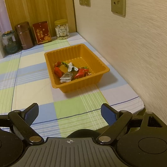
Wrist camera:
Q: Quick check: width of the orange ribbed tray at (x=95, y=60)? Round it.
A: Approximately 0.22 meters.
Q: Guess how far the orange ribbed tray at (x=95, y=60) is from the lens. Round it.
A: It's roughly 0.49 meters from the lens.
